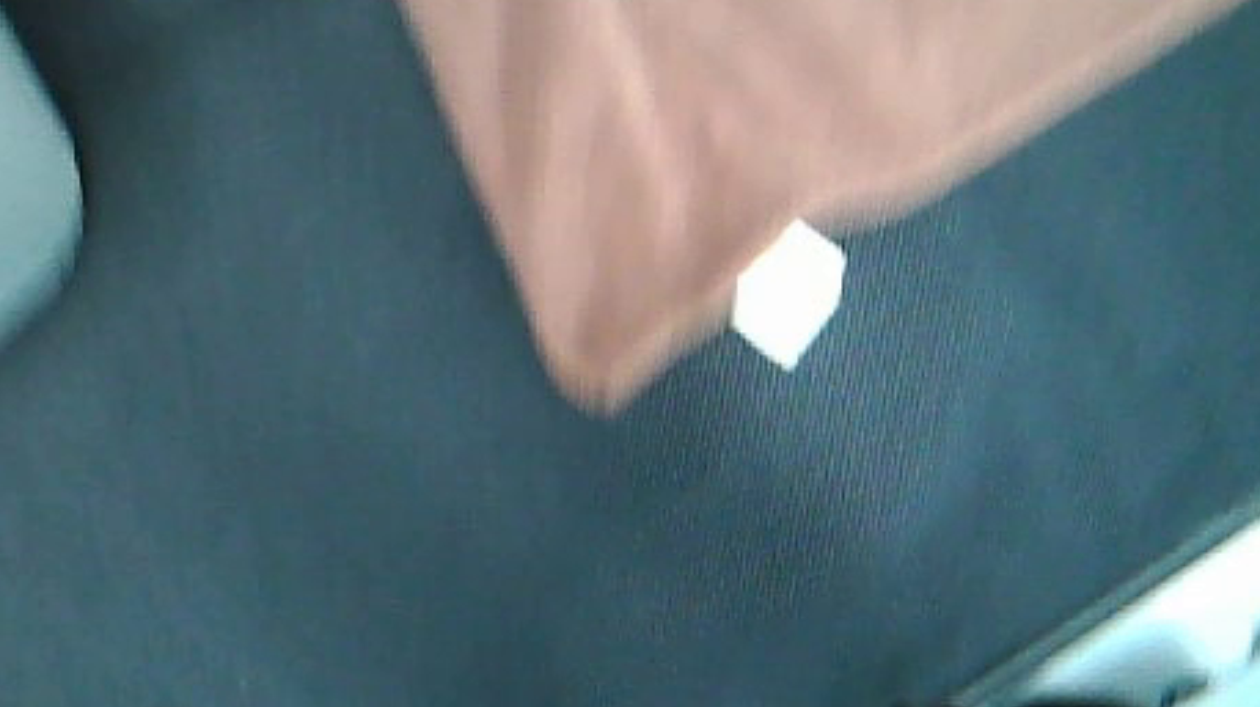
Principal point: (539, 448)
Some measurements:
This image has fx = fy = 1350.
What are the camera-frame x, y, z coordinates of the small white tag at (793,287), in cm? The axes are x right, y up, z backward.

(7.3, 4.6, -39.2)

